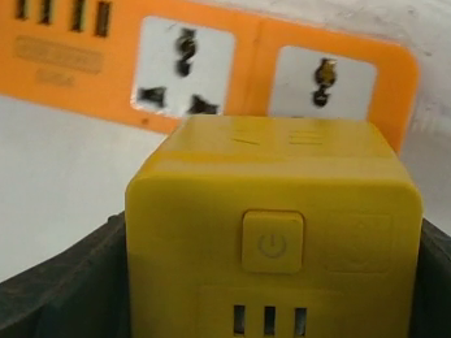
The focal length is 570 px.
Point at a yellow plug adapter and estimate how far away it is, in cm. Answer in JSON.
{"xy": [276, 208], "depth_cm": 10.8}
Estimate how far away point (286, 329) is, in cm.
11.1
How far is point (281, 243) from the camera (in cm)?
10.8
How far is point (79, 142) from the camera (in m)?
0.246
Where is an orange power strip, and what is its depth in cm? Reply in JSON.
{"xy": [104, 50], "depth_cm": 20.2}
